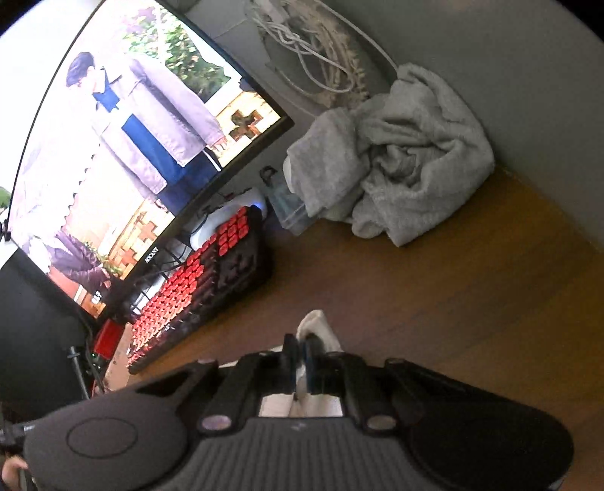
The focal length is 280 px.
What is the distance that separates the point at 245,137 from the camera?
0.305 m

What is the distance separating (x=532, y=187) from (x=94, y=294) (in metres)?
0.674

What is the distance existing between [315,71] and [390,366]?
1.036ft

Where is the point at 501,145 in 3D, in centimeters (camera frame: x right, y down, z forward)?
(13.6, -8.7, 14.4)

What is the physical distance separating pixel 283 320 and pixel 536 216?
0.203 m

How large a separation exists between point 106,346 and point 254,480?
570mm

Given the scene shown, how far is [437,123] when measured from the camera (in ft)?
0.502

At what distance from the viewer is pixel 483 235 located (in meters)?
0.147

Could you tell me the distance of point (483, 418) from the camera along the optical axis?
50 mm

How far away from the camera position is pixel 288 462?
0.044 metres

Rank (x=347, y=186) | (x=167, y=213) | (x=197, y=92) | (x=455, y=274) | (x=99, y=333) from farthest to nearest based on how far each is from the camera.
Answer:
(x=99, y=333)
(x=167, y=213)
(x=197, y=92)
(x=347, y=186)
(x=455, y=274)

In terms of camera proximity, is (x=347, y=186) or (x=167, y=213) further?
(x=167, y=213)

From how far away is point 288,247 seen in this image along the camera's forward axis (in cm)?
29.7

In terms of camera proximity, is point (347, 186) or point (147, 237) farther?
point (147, 237)

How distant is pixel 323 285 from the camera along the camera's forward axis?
222 millimetres

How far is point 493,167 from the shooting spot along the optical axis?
0.151 meters

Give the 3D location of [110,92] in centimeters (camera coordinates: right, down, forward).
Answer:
(-25.0, -23.2, 24.2)

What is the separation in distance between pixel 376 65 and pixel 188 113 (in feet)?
0.712

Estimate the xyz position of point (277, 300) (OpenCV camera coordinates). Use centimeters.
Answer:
(-2.4, 2.6, 25.4)

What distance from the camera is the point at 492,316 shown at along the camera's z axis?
0.380 feet

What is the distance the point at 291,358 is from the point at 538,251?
13.9 cm

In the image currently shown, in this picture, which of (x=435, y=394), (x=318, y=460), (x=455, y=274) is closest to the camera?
(x=318, y=460)

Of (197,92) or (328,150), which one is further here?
(197,92)
